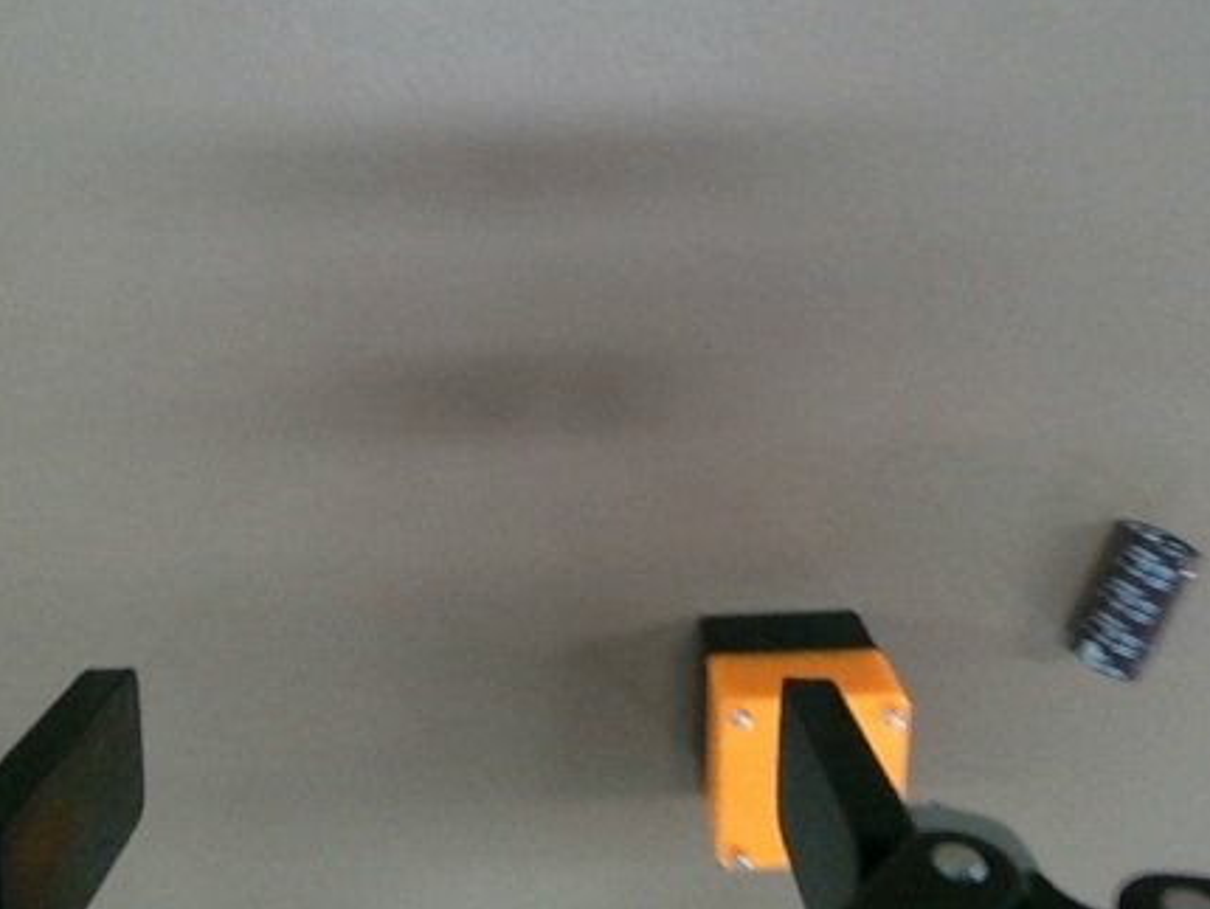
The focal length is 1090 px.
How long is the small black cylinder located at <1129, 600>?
2.6 inches
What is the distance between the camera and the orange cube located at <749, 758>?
16.8 inches
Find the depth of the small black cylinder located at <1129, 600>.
17.8 inches
